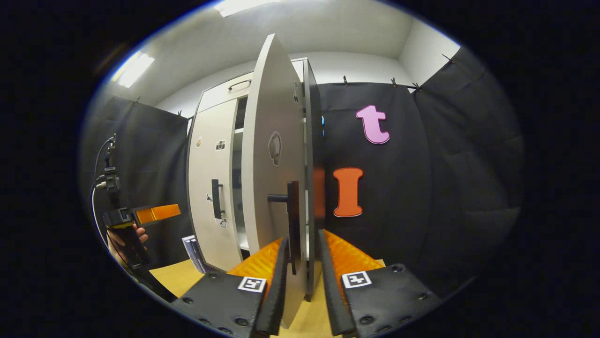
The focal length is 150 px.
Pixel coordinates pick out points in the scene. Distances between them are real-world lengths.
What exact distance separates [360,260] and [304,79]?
540mm

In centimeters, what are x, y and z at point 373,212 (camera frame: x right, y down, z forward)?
(42.4, 26.8, 78.2)

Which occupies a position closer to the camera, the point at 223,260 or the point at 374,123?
the point at 223,260

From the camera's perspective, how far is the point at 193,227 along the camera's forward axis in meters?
0.526

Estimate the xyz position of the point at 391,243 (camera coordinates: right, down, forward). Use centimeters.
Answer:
(57.1, 50.9, 72.2)

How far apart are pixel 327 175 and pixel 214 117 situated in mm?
676

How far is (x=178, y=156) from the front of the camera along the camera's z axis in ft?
3.537

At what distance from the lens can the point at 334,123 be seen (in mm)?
855

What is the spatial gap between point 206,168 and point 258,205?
471 millimetres

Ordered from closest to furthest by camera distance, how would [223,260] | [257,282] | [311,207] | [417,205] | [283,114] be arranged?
[257,282], [283,114], [311,207], [223,260], [417,205]

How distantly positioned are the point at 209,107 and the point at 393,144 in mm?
1002

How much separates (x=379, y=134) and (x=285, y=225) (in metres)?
0.827

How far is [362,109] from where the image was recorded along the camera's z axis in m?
0.821

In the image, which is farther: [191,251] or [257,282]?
[191,251]

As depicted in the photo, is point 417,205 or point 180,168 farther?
point 180,168

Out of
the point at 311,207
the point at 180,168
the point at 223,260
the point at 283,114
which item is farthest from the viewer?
the point at 180,168

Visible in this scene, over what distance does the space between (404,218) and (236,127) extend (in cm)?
102.8

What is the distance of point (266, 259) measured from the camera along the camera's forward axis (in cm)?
9.2

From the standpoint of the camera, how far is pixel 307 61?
42.5 centimetres

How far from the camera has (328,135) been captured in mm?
858

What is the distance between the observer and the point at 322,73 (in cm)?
125.4

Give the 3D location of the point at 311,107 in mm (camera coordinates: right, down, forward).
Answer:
(33, -226, 419)

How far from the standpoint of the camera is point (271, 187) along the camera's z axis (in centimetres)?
19.7
